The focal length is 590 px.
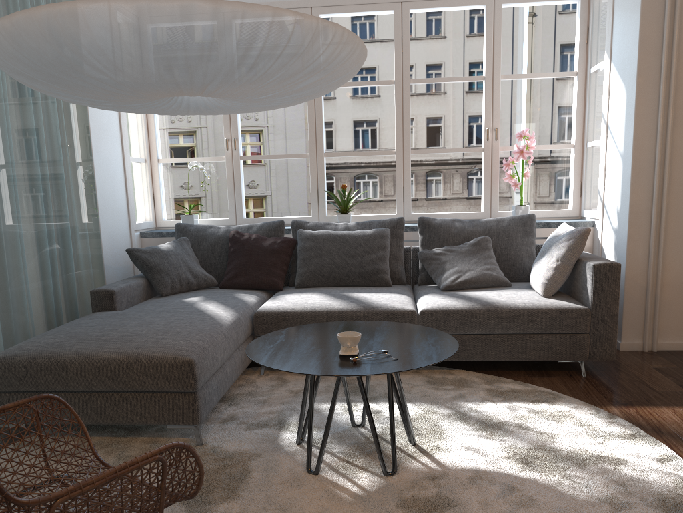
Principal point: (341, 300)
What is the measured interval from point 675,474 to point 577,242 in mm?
1565

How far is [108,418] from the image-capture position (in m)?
2.57

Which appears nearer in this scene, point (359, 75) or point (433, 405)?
point (433, 405)

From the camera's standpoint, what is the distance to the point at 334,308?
3.43 meters

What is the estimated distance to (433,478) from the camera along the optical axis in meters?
2.21

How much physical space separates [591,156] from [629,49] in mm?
12939

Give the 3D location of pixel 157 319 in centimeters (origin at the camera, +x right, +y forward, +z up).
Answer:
(-97, 310, -10)

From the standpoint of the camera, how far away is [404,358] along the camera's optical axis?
214 centimetres

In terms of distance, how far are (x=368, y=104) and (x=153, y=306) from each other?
57.8m

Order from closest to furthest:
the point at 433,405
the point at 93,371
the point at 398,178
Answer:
the point at 93,371
the point at 433,405
the point at 398,178

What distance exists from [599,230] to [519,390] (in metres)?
1.70

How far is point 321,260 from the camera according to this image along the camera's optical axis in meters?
4.02

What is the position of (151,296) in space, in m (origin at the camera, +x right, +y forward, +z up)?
(-1.27, 3.94, 0.03)

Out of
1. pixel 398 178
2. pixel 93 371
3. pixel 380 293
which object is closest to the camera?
pixel 93 371

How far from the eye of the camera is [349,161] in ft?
195

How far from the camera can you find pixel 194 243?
168 inches

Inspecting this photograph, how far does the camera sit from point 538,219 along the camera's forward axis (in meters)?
4.69

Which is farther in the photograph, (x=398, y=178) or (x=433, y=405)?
(x=398, y=178)

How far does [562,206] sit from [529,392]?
5158cm

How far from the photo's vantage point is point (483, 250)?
156 inches

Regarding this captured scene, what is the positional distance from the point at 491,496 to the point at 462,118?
57.1m

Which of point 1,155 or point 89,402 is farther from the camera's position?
point 1,155

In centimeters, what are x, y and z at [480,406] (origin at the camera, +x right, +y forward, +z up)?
(69, 291, -52)
